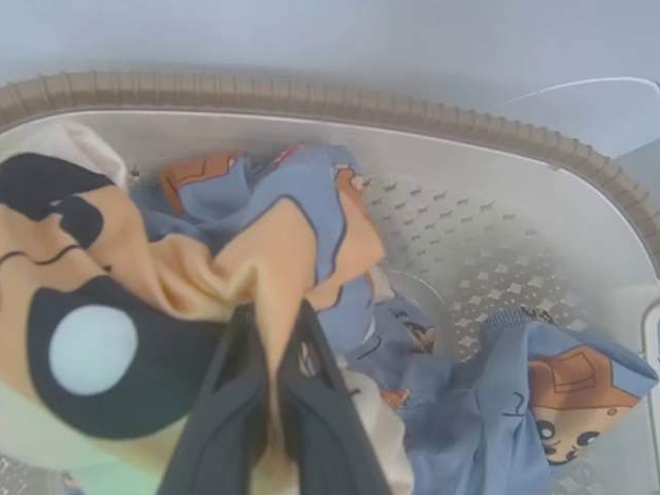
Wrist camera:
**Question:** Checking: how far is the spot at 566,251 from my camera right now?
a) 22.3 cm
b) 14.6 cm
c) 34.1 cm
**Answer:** a

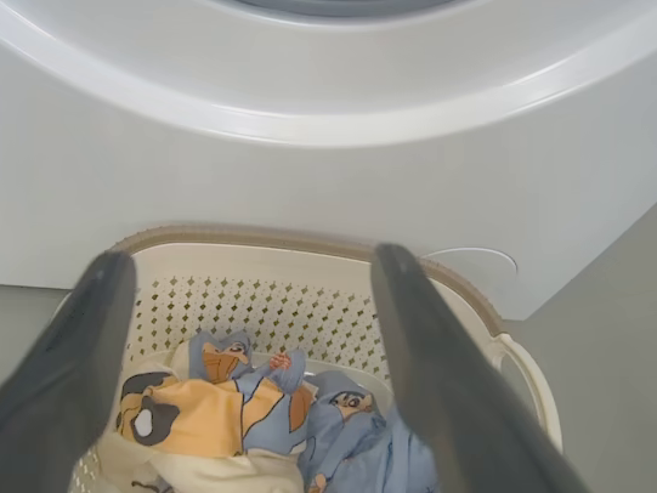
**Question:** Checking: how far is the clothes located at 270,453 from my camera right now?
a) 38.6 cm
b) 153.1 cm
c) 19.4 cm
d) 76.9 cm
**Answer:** a

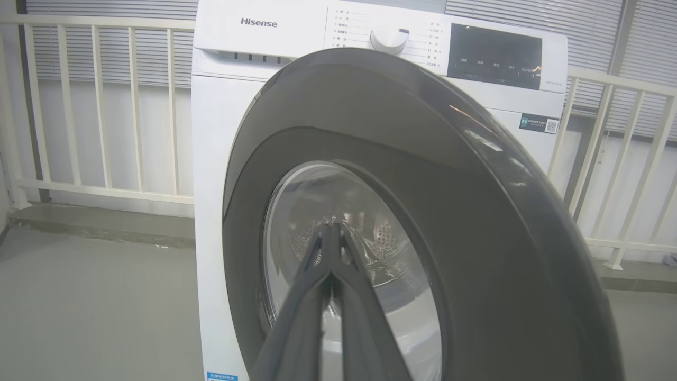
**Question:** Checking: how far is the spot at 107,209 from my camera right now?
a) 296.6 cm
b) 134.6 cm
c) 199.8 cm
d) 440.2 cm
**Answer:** b

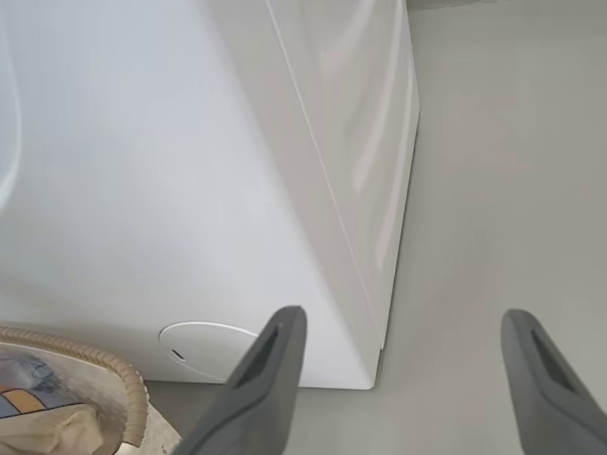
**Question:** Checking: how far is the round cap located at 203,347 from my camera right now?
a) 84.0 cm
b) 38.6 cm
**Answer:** b

